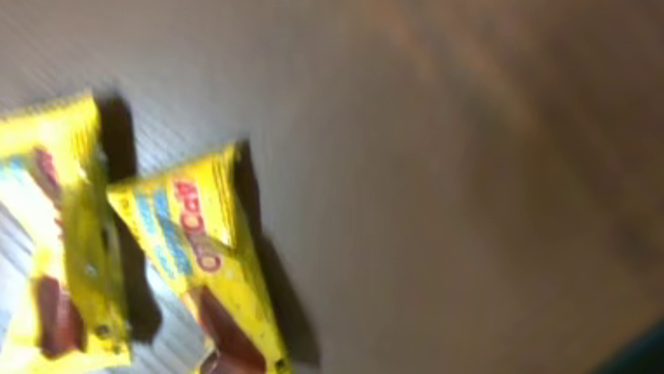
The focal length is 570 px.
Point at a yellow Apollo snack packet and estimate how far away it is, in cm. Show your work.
Location: (28, 153)
Endpoints: (21, 112), (75, 373)
Size in pixels = sqrt((75 - 21)^2 + (373 - 112)^2) = 267 px
Actual size: about 10.6 cm
Distance = focal length * actual size / size in pixels = 570 * 10.6 / 267 = 22.6 cm
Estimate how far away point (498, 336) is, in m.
0.235
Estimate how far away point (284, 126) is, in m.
0.222
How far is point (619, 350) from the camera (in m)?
0.229
